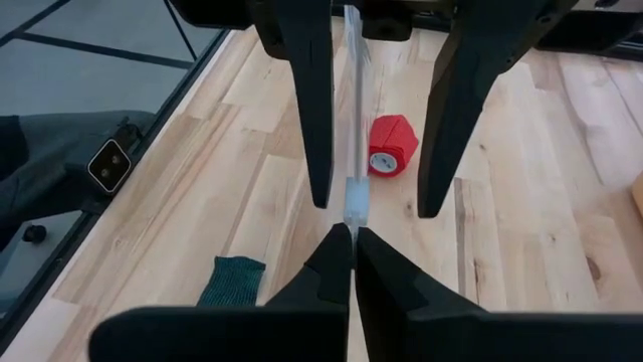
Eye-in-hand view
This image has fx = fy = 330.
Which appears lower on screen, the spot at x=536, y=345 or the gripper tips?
The spot at x=536, y=345 is lower in the image.

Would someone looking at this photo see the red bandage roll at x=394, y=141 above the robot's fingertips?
Yep.

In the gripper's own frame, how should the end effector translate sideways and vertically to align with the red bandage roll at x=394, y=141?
In the end effector's frame, pointing the fingers straight at the red bandage roll at x=394, y=141 calls for a shift of 0.063 m to the right and 0.023 m down.

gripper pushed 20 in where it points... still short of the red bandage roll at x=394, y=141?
nope

